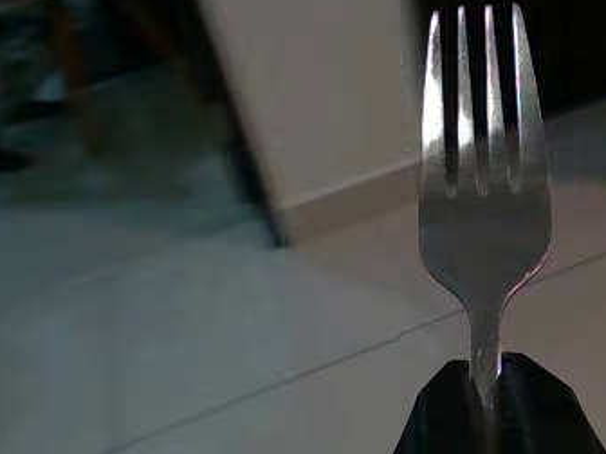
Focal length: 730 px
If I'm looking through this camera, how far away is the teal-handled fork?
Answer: teal-handled fork not visible
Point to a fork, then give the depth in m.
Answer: (x=486, y=168), 0.122 m
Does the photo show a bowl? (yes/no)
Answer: no
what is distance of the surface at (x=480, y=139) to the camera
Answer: 0.124 m
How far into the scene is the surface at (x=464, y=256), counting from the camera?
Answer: 0.112 m
